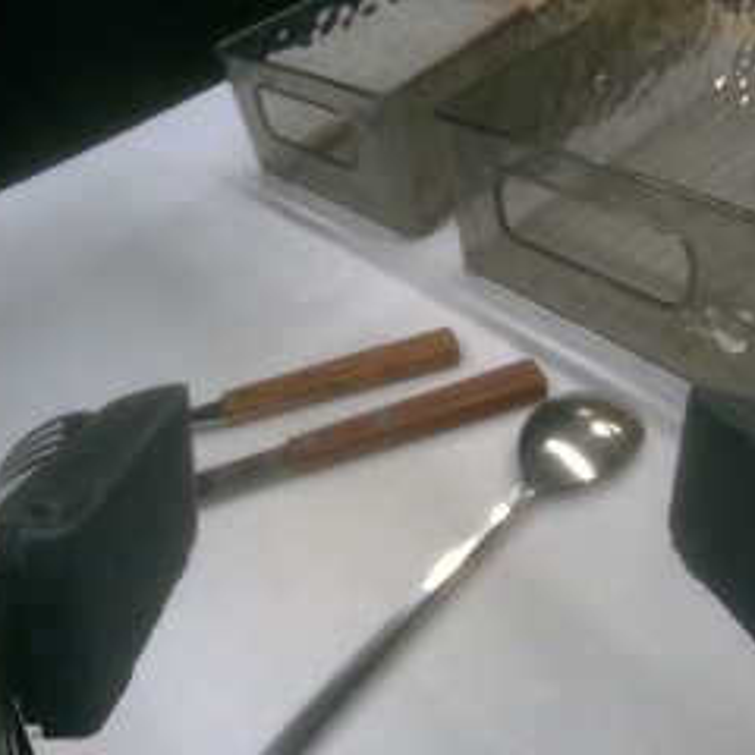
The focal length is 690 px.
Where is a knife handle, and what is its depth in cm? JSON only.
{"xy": [501, 388], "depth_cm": 25.0}
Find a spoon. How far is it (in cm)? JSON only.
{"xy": [580, 432], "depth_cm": 23.9}
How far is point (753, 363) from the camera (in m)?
0.215
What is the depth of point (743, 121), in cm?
35.5
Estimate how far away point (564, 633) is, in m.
0.193
